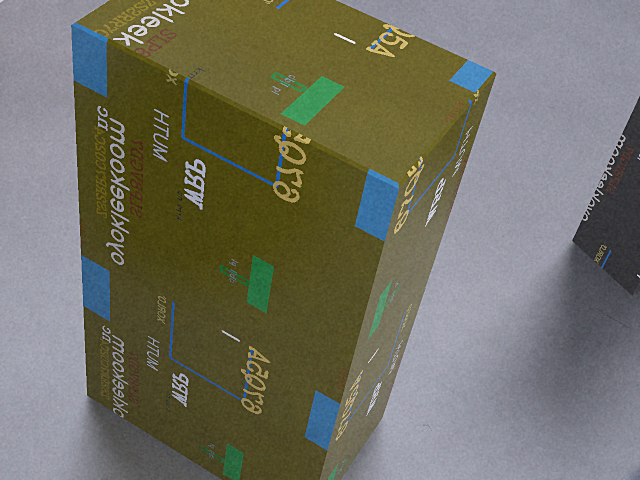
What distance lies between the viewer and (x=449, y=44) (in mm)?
567

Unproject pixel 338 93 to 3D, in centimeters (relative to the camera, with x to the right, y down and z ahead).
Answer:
(0.5, -3.7, 24.9)

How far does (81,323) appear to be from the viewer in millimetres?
394

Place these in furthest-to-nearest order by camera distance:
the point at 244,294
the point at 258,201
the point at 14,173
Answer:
the point at 14,173
the point at 244,294
the point at 258,201

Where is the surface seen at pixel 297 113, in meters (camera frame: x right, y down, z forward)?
(-0.005, -0.031, 0.241)

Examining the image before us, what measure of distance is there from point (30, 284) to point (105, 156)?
144 mm

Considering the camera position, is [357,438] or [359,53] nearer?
[359,53]

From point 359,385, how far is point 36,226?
188 mm

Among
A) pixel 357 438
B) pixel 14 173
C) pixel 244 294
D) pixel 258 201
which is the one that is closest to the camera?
pixel 258 201

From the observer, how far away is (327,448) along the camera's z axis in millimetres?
307

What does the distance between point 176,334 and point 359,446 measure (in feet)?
0.297

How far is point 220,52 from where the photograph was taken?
253 mm

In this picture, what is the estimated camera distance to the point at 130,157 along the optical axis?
27.3 cm

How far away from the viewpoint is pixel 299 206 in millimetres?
249

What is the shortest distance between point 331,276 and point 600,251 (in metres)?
0.232

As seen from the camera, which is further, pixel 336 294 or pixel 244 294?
pixel 244 294

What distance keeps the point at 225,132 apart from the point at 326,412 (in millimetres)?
95

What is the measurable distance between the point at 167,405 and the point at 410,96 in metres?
0.151

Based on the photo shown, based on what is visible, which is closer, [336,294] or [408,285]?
[336,294]

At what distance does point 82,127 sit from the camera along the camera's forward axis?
0.276 m

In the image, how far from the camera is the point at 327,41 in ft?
0.865

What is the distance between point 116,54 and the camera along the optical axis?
0.252m

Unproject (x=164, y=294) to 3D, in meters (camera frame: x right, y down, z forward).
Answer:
(-0.047, 0.017, 0.304)
